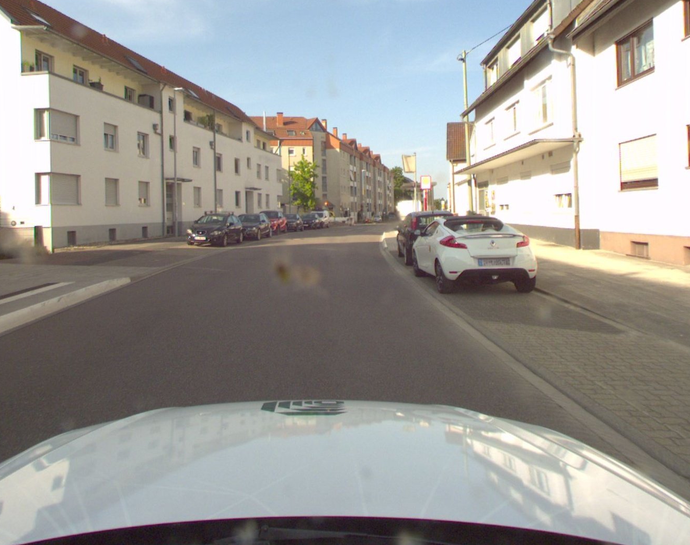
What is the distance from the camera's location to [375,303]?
8.43 m

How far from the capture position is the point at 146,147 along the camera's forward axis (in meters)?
27.6

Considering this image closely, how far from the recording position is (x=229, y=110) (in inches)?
1819

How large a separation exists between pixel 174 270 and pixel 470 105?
20.5m

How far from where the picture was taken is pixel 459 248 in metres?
9.18

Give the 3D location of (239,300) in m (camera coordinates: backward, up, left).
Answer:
(-8.64, -0.45, 1.83)

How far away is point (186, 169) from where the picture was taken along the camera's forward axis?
32.3 metres

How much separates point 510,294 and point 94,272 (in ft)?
31.8

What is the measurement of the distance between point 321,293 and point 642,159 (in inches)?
371

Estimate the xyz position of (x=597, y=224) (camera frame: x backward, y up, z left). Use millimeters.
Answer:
(-15729, 1472, -7365)

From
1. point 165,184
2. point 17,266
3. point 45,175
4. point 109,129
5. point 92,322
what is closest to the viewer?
point 92,322

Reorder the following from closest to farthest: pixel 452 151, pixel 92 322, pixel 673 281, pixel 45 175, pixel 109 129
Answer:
pixel 92 322 < pixel 673 281 < pixel 45 175 < pixel 109 129 < pixel 452 151

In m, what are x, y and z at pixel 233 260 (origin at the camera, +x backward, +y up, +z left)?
(-15.83, 0.40, 3.58)

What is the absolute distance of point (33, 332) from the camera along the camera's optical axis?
21.2 feet

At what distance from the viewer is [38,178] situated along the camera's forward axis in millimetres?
20289

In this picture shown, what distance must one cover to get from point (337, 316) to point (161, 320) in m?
2.50

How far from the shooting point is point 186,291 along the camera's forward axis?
974 cm

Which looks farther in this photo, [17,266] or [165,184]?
[165,184]

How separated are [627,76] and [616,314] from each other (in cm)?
981

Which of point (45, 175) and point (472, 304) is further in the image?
point (45, 175)

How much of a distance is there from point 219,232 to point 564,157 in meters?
13.6

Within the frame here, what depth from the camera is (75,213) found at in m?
21.9

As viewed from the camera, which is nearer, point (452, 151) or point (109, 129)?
point (109, 129)
